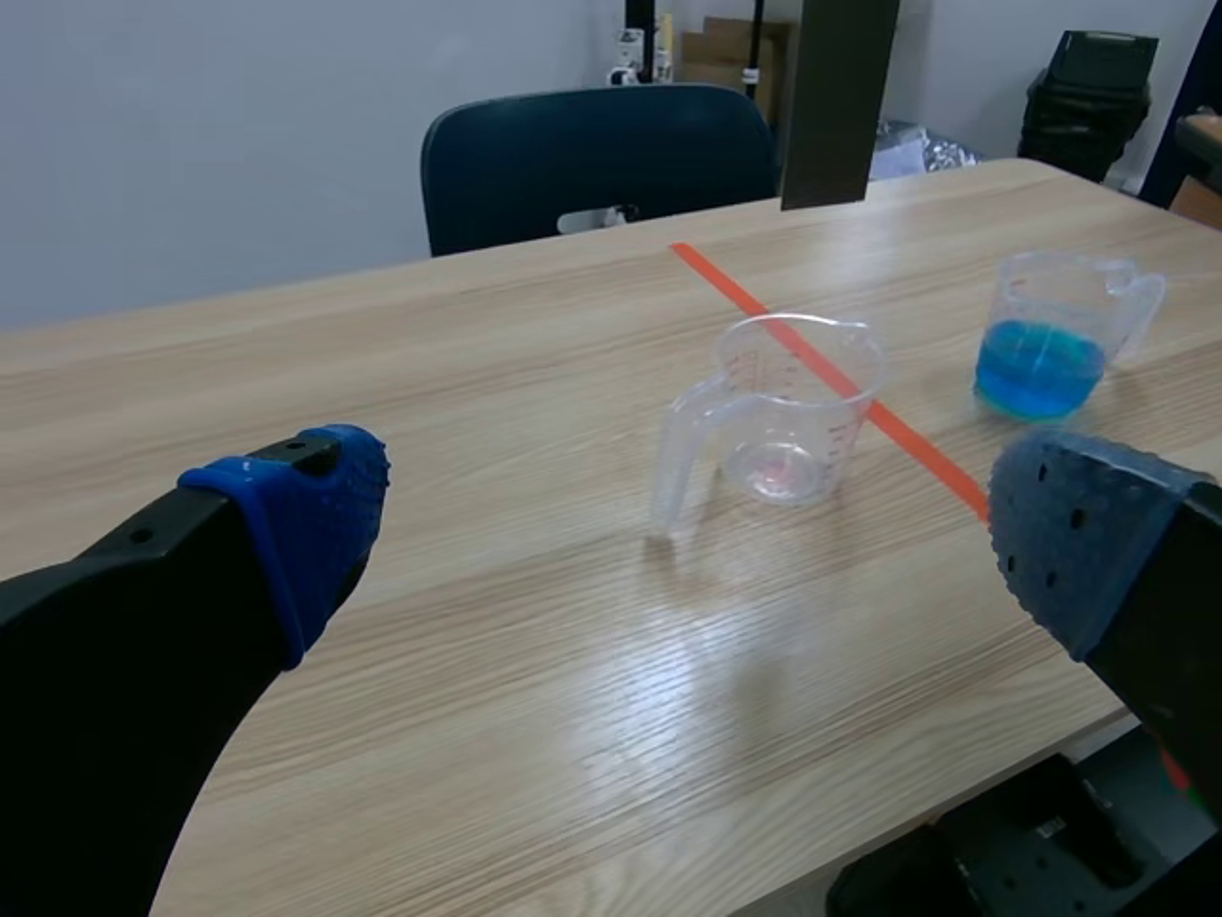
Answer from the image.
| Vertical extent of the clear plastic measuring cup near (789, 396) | 3.5 inches |
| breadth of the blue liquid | 3.0 inches |
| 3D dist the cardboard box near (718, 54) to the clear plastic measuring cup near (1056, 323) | 98.8 inches |
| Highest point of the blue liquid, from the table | 2.4 inches |
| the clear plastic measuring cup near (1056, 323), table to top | 3.2 inches |
